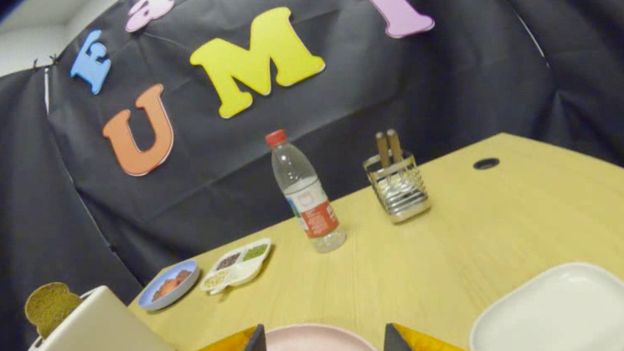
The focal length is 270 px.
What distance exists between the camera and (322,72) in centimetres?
75.4

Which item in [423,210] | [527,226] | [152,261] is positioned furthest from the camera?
[152,261]

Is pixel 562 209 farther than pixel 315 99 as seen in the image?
No

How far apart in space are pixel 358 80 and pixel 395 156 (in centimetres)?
46.4

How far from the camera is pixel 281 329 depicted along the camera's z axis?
0.794 ft

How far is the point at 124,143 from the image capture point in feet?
2.691

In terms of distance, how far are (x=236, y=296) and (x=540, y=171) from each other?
61.3 centimetres

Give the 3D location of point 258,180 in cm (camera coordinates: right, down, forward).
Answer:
(-16.8, 1.6, 83.6)

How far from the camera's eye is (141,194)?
843 millimetres

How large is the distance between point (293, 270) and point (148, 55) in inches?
38.29

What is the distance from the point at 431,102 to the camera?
745mm

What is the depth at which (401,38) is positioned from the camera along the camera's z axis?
696mm

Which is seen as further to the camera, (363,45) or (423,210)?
(363,45)

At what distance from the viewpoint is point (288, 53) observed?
747mm

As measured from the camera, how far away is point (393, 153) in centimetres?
38.2

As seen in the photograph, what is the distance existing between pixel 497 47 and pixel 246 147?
909mm

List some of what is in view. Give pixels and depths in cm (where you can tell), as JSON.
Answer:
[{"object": "wire cutlery holder", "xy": [398, 188]}, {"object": "pale wooden worktop", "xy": [459, 237], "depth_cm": 31.7}, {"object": "white rounded-square tray", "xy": [562, 322]}, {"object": "red cap", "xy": [276, 139], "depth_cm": 42.4}, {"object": "cream-white boxy toaster", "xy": [93, 340]}, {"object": "white divided condiment tray", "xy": [241, 265], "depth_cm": 51.1}]

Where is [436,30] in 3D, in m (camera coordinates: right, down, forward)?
(0.376, -0.550, 0.670)
